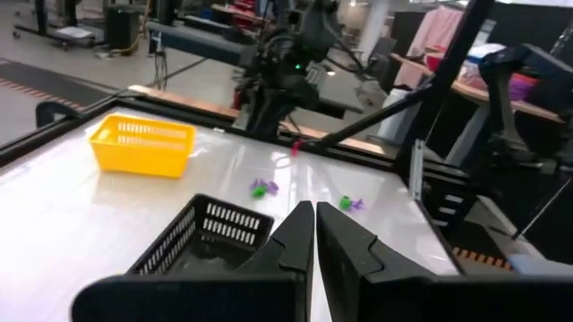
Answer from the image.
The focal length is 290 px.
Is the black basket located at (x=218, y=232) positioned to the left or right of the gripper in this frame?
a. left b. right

a

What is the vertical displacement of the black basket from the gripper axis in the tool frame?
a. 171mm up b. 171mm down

b

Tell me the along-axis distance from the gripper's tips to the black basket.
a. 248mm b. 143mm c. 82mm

a

